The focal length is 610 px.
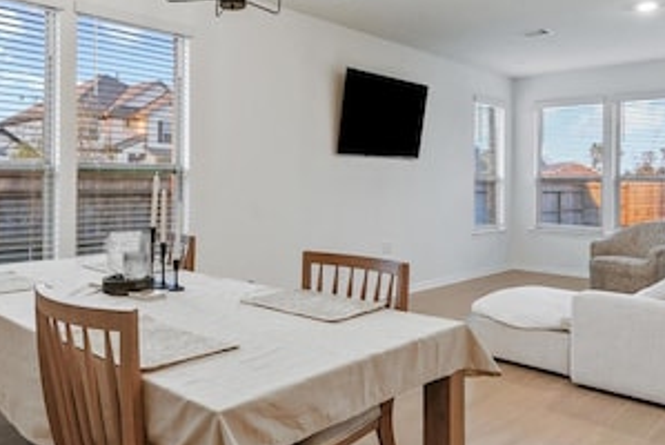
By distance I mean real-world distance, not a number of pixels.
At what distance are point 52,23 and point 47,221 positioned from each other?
1140 millimetres

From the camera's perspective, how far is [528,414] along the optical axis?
322 cm

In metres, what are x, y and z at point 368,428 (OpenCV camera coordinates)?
(0.10, 0.63, 1.93)

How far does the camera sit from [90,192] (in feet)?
11.7

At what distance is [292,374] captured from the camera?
1.46 meters

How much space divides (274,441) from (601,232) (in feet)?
22.2

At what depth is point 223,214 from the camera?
428 centimetres

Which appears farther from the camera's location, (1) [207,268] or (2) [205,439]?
(1) [207,268]

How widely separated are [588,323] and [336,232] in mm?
2333

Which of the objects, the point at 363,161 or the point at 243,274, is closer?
the point at 243,274

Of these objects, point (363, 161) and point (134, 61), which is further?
point (363, 161)

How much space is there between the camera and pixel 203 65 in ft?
13.4

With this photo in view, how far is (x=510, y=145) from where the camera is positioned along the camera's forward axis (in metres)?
7.93

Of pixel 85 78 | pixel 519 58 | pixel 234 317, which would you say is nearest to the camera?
pixel 234 317

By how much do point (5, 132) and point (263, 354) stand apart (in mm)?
2387

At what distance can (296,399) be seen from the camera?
1.42 m

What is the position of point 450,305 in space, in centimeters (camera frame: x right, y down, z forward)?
(104, 74, 571)

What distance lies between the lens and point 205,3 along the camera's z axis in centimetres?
414

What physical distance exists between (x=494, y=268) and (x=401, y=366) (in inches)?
249

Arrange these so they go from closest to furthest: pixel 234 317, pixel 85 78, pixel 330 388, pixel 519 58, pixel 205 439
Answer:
pixel 205 439 < pixel 330 388 < pixel 234 317 < pixel 85 78 < pixel 519 58

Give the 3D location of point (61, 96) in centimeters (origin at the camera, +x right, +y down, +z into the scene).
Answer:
(-158, -73, 333)

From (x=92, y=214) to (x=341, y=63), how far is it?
270cm

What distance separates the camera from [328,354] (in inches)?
63.5
